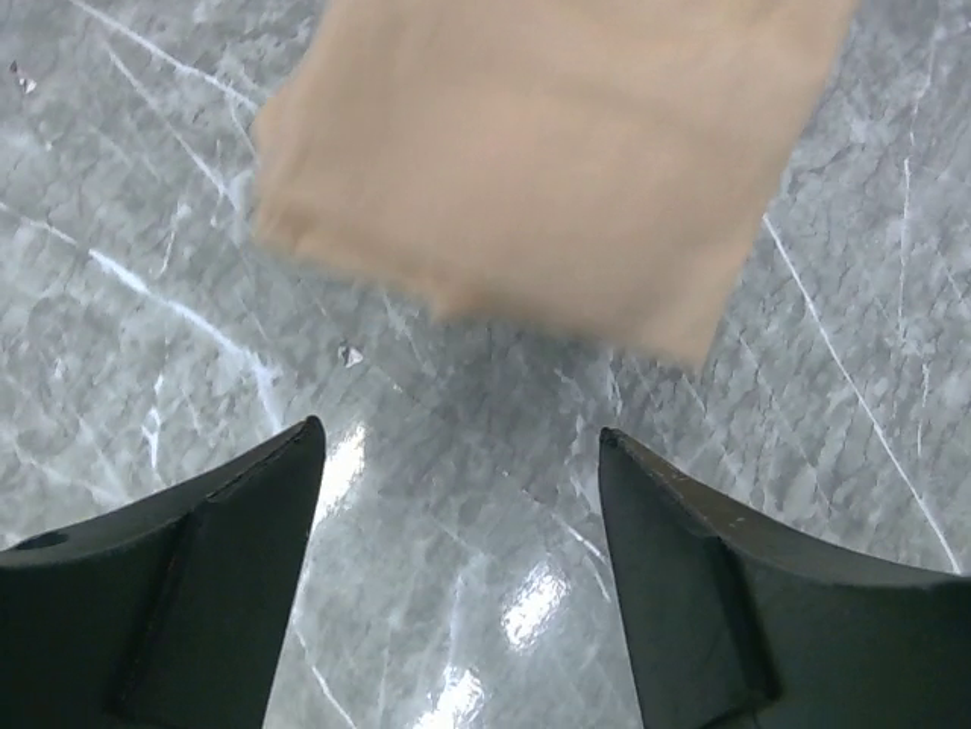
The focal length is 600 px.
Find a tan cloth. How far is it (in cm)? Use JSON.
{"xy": [416, 105], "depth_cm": 26.5}
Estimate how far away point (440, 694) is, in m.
0.27
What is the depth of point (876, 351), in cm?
29.4
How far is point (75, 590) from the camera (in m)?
0.06
